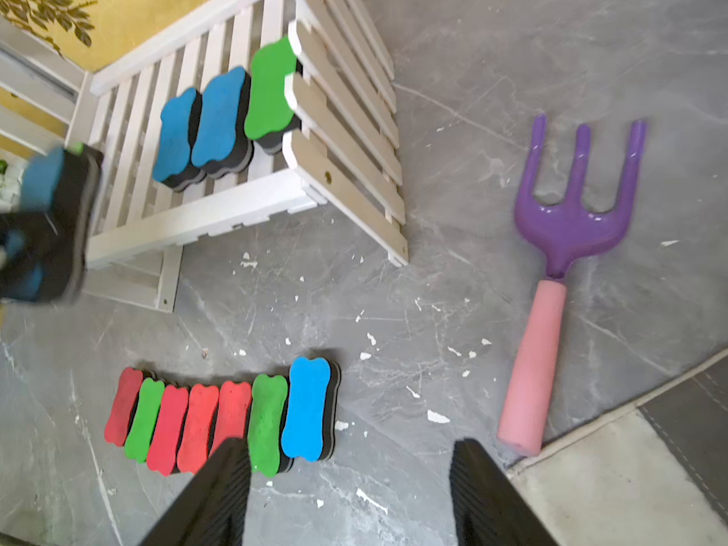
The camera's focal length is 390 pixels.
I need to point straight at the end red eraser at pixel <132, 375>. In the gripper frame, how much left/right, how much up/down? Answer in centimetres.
22.7 cm left and 22.1 cm down.
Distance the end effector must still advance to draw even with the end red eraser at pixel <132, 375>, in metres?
Around 0.246 m.
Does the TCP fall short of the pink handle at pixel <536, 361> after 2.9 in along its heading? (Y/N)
Y.
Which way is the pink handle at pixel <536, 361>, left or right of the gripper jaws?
Right.
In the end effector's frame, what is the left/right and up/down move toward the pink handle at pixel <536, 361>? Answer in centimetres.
12.1 cm right and 8.8 cm down.
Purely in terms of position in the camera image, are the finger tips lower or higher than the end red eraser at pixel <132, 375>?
Lower.
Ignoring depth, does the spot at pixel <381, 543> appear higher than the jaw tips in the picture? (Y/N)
N.
